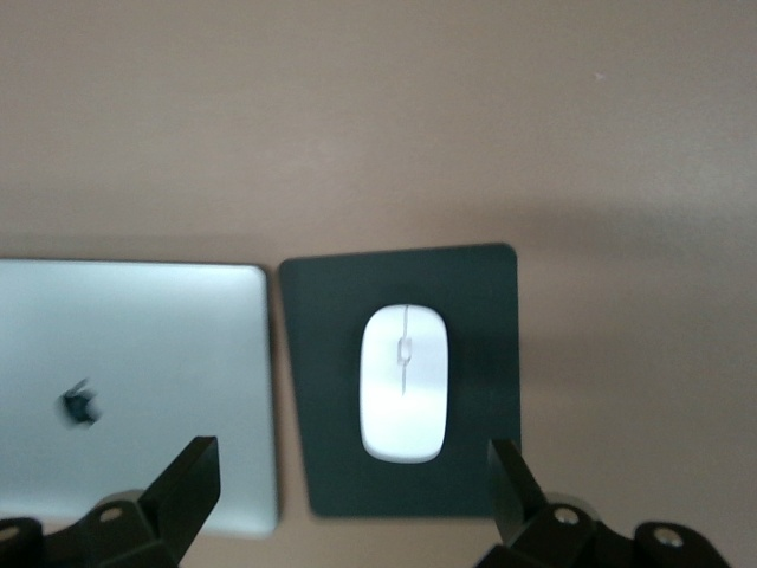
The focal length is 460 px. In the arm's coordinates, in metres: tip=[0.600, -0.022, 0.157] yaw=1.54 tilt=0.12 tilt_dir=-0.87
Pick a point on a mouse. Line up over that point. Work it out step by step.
Mouse: pixel (402, 381)
Going straight down, the gripper lands at: (386, 344)
Gap right in the picture ≈ 0.010 m
Gap up in the picture ≈ -0.026 m
Picture right, in the arm's axes = (cos(yaw), sin(yaw)) = (cos(1.54), sin(1.54)) = (0.031, 1.000)
Picture up, in the arm's axes = (-sin(yaw), cos(yaw)) = (-1.000, 0.031)
Move = gap right × picture right + gap up × picture up = 0.010 × (0.031, 1.000) + (-0.026) × (-1.000, 0.031) = (0.026, 0.009) m
Target = tip + move = (0.600, -0.022) + (0.026, 0.009) = (0.626, -0.013) m
Distance to move = √(0.026² + 0.009²) = 0.028 m
Lined up already (within 0.02 m)? 0.028 ≥ 0.02, so no
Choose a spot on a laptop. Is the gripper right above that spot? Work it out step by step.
Laptop: pixel (131, 379)
Going straight down, the gripper lands at: (386, 344)
Gap right in the picture ≈ -0.191 m
Gap up in the picture ≈ -0.030 m
Picture right, in the arm's axes = (cos(yaw), sin(yaw)) = (cos(1.54), sin(1.54)) = (0.031, 1.000)
Picture up, in the arm's axes = (-sin(yaw), cos(yaw)) = (-1.000, 0.031)
Move = gap right × picture right + gap up × picture up = -0.191 × (0.031, 1.000) + (-0.030) × (-1.000, 0.031) = (0.024, -0.192) m
Target = tip + move = (0.600, -0.022) + (0.024, -0.192) = (0.624, -0.214) m
Distance to move = √(0.024² + (-0.192)²) = 0.193 m
Lined up (within 0.02 m)? 0.193 ≥ 0.02, so no
